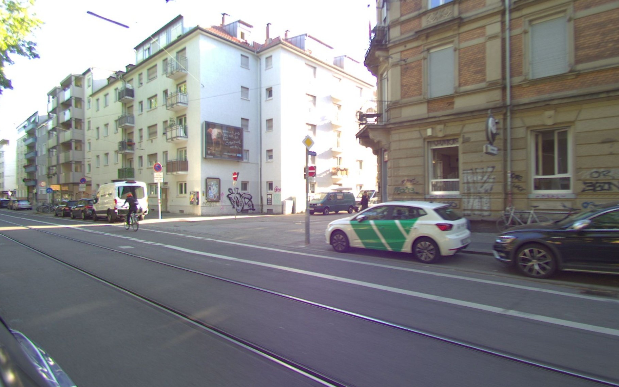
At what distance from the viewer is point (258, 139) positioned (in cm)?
3087

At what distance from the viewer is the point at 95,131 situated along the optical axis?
4222cm

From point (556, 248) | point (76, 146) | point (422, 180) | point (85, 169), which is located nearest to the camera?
point (556, 248)

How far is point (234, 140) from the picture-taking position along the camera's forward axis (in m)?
28.5

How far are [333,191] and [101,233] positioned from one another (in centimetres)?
1779

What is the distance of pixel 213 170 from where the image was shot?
89.6ft

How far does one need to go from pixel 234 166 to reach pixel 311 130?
26.9 ft

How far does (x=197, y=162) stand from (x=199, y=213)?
12.9 ft

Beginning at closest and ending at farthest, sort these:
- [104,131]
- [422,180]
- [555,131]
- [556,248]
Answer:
[556,248]
[555,131]
[422,180]
[104,131]

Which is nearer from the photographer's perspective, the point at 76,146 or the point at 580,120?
the point at 580,120

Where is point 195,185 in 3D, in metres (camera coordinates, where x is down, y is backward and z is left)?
(-0.64, -26.94, 9.07)

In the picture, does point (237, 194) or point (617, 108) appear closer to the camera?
point (617, 108)

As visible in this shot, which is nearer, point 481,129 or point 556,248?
point 556,248

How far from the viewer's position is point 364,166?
128 feet

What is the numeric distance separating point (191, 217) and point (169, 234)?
12052 mm

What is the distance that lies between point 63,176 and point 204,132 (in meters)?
33.1

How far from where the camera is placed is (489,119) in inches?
466

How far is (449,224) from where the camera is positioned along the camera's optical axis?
7853mm

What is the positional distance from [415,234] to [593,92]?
798cm

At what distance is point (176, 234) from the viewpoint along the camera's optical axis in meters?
14.3

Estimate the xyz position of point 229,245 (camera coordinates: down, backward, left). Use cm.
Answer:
(165, -1111, 263)

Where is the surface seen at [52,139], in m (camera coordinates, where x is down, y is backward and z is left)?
(-8.67, -56.52, 42.93)

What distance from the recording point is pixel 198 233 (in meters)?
14.7
